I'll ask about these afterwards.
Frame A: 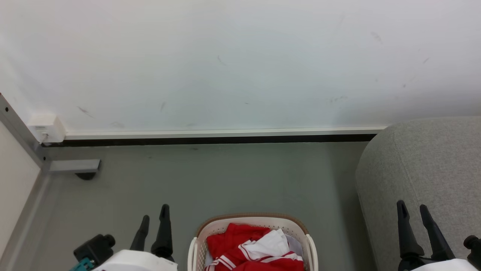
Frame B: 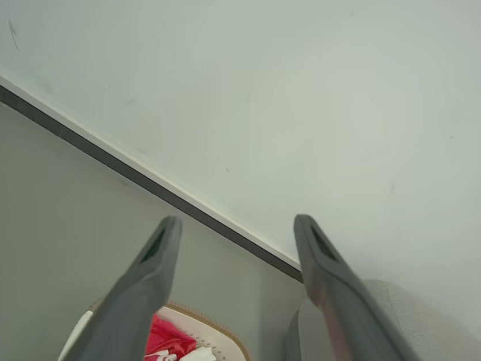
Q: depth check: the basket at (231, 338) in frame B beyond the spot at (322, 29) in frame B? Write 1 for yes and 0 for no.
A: 0
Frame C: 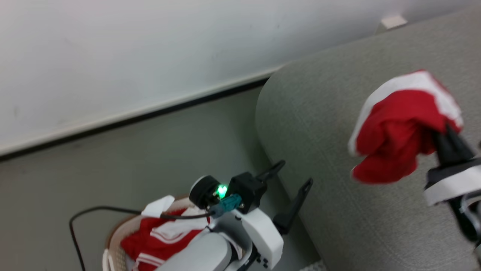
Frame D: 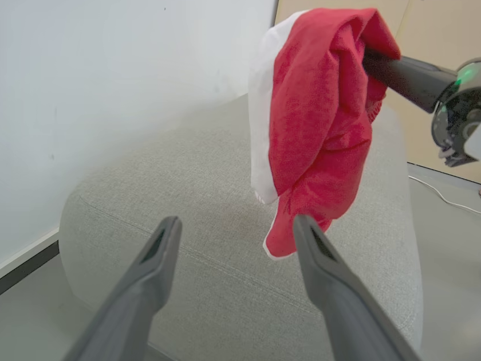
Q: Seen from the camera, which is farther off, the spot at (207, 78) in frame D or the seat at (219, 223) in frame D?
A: spot at (207, 78) in frame D
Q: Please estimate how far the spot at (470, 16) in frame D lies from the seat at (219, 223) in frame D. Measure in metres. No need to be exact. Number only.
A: 1.41
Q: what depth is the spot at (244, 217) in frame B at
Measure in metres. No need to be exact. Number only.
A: 0.82
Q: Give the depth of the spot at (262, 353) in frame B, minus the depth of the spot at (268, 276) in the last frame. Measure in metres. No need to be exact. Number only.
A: 0.33
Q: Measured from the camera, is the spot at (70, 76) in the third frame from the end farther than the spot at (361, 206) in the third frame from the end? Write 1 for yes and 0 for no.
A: 0
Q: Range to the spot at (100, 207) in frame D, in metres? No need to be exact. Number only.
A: 0.40
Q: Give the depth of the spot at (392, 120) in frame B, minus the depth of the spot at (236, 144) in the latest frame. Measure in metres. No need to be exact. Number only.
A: 0.09
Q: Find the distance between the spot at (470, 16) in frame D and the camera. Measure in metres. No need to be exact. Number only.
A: 1.15
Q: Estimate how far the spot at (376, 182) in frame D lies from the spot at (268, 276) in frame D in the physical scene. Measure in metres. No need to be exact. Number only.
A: 0.29
